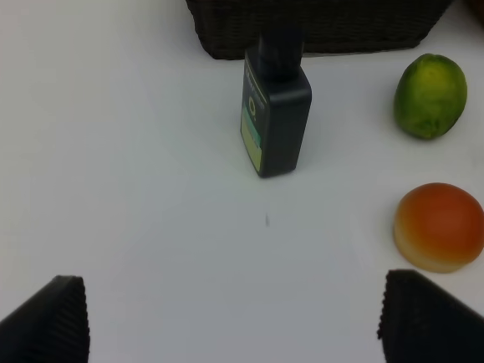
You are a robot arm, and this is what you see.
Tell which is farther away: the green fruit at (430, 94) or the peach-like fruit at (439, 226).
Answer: the green fruit
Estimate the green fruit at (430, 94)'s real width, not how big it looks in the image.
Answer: 0.057 m
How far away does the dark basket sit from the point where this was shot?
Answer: 0.470 m
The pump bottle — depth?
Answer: 0.352 m
